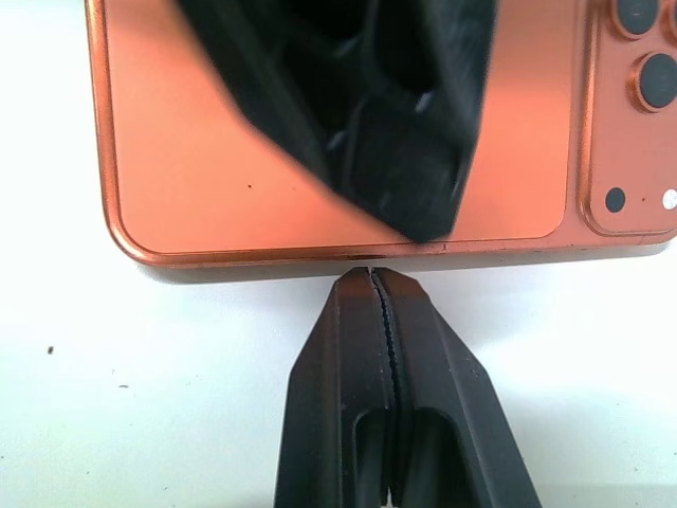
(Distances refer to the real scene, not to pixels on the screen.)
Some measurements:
<question>Distance, pixel (123, 235) to pixel (328, 270)? A rough figure will do.</question>
<answer>5 cm</answer>
<question>dist pixel (53, 182) to pixel (644, 131)? A rough figure will do.</question>
<answer>15 cm</answer>
<question>Could you estimate how far pixel (204, 294) is from the camera? A rough figure will do.</question>
<answer>10 cm</answer>
<question>How far away from the viewer does pixel (644, 131) sit? A rough figure will do.</question>
<answer>11 cm</answer>
<question>How far into the scene is pixel (522, 395), counting from the camera? A rough figure will do.</question>
<answer>11 cm</answer>
<question>Can you tell how far pixel (123, 235) is from the camera? A rough figure will do.</question>
<answer>9 cm</answer>
<question>What's the distance to pixel (328, 270) from the camera position? A rough figure will do.</question>
<answer>10 cm</answer>
